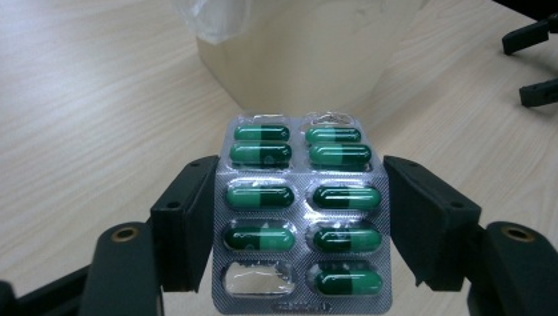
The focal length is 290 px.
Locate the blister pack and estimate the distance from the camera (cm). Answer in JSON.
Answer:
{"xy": [302, 218], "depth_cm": 8.5}

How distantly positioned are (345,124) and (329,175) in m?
0.028

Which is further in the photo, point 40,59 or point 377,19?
point 40,59

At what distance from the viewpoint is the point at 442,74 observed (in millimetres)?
316

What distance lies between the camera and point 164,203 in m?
0.070

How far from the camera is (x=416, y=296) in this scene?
177 millimetres

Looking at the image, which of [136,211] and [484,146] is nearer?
[136,211]

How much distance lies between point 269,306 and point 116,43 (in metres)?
0.300

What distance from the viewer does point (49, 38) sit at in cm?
27.6

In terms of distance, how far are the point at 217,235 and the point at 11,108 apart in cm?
24.4

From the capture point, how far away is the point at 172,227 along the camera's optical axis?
0.219 feet

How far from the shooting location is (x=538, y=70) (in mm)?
343

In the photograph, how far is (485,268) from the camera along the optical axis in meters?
0.062

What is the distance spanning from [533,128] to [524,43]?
0.124 metres

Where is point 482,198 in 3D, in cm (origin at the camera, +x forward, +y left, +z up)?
(22.6, -16.0, -3.1)

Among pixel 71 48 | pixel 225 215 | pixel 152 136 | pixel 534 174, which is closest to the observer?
pixel 225 215

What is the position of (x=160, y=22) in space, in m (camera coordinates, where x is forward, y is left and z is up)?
(0.311, 0.129, 0.147)

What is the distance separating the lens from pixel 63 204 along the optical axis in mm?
185
